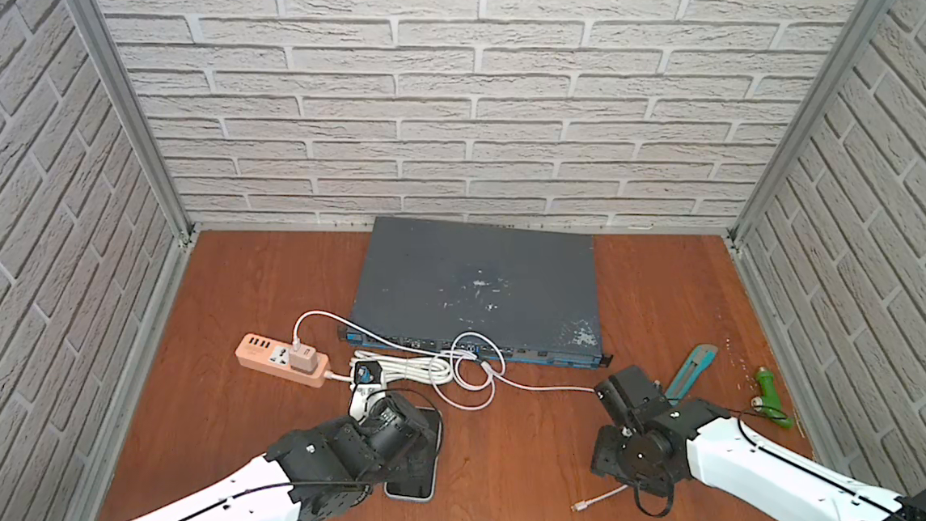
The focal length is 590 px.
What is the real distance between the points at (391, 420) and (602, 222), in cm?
82.3
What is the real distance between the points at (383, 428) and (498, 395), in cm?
41.2
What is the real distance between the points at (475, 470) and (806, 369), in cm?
64.8
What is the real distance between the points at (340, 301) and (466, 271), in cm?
24.7
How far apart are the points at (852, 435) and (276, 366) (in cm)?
94.7
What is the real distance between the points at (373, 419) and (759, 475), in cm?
37.0
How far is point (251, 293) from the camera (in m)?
1.133
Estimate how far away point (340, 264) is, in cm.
117.5
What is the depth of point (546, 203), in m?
1.224
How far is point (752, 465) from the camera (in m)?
0.545
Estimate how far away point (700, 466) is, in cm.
60.0
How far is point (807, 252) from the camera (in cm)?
106.1
